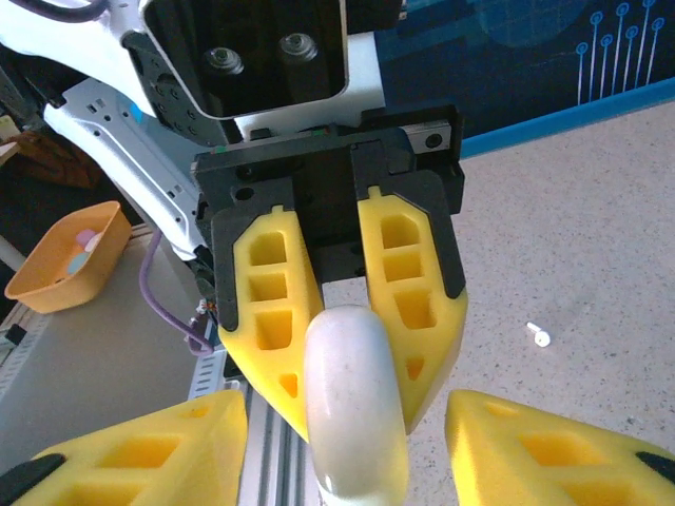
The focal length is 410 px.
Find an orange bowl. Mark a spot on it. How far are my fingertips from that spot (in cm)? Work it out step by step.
Where the fingertips would meet: at (345, 410), depth ~ 9.3 cm
Orange bowl: at (69, 256), depth ~ 83.7 cm
Ahead = object depth - fingertip depth = 83.7 - 9.3 = 74.4 cm
Right of the fingertips ~ -55.4 cm
Down from the fingertips ~ -3.6 cm
Distance = sqrt(ahead**2 + right**2 + down**2) = sqrt(74.4**2 + (-55.4)**2 + (-3.6)**2) = 92.8 cm
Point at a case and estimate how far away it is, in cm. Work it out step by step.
Position in the image: (353, 401)
Edges: (306, 414), (401, 402)
Size in pixels = sqrt((401 - 306)**2 + (414 - 402)**2) = 96 px
Actual size ~ 2.0 cm
Depth = focal length * actual size / size in pixels = 410 * 2.0 / 96 = 8.5 cm
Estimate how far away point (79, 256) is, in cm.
81.0
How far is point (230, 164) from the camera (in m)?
0.13
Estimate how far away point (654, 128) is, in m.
0.60
